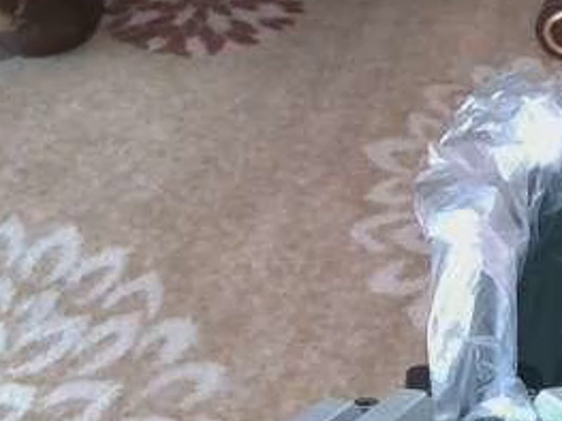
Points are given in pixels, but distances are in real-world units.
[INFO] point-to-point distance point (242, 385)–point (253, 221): 15.6cm
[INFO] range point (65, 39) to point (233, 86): 18.1cm
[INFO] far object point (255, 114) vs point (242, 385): point (255, 114)
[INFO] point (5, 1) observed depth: 80.2cm
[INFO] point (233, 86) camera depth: 84.3cm
